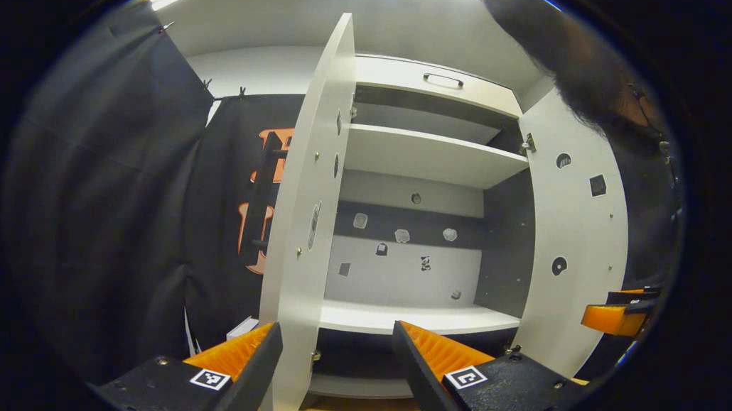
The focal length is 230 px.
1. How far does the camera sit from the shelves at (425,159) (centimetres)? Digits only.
58
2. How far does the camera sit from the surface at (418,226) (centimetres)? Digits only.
70
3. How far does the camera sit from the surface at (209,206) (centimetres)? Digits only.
77
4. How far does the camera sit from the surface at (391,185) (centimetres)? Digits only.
72
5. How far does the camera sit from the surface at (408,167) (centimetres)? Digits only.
65
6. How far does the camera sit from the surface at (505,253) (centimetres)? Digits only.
56
